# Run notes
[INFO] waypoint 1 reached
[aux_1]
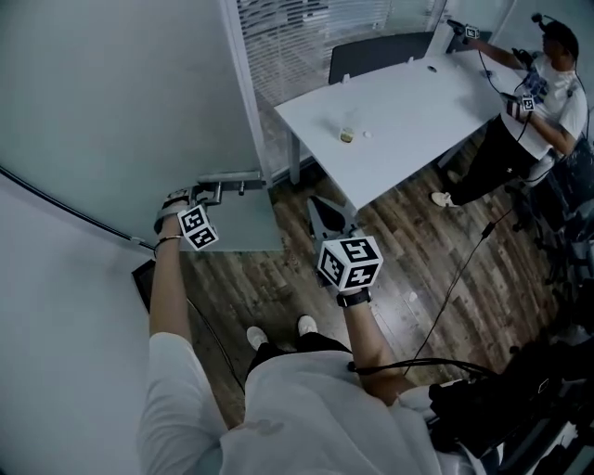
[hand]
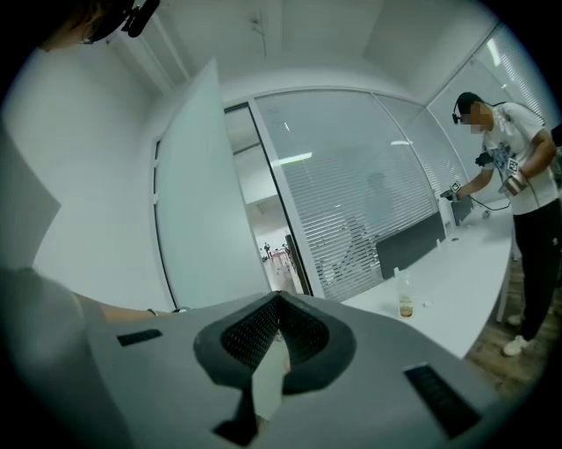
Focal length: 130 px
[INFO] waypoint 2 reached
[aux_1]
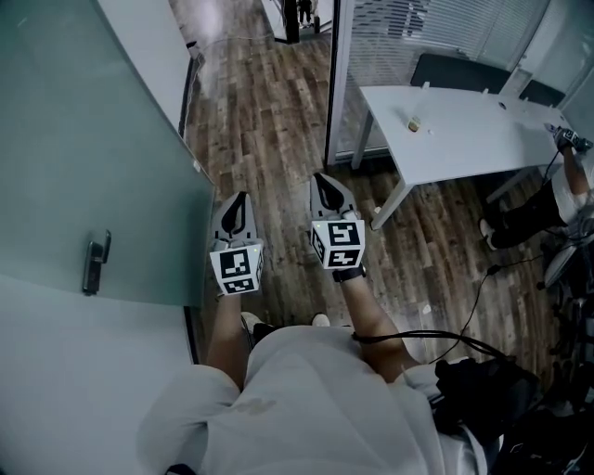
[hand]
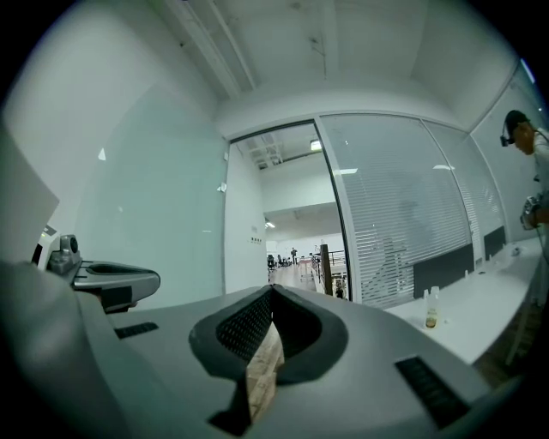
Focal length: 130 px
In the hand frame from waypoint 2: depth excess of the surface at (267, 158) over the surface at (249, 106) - 1474 mm.
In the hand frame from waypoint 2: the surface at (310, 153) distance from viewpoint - 2723 mm.
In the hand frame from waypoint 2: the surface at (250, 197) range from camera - 2414 mm.
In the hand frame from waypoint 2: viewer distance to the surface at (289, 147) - 2552 mm.
